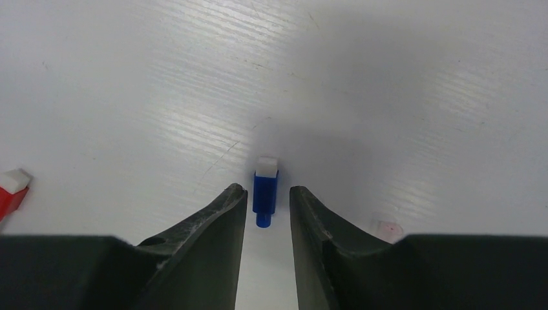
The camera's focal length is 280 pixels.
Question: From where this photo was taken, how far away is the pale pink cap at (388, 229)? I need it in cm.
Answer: Around 16 cm.

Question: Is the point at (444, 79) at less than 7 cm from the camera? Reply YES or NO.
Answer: NO

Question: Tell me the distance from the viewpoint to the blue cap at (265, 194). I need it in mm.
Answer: Somewhere near 154 mm.

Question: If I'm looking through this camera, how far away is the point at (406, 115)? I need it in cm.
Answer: Roughly 14 cm from the viewpoint.

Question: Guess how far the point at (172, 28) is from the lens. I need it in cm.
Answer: Looks like 14 cm.

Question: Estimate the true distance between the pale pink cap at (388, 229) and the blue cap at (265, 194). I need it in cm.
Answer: ~8 cm

